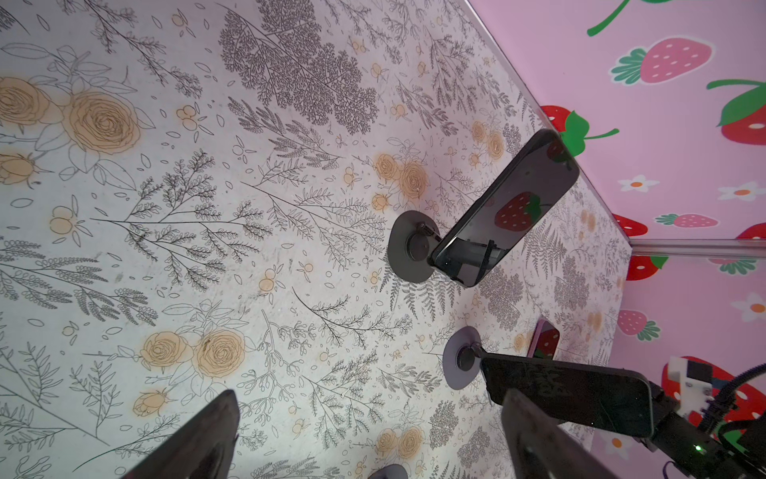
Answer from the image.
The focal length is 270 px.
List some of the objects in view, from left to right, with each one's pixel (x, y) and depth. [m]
1. round black phone stand: [414, 235]; 0.320 m
2. round black phone stand: [460, 364]; 0.368 m
3. black smartphone: [543, 170]; 0.234 m
4. black smartphone: [545, 341]; 0.471 m

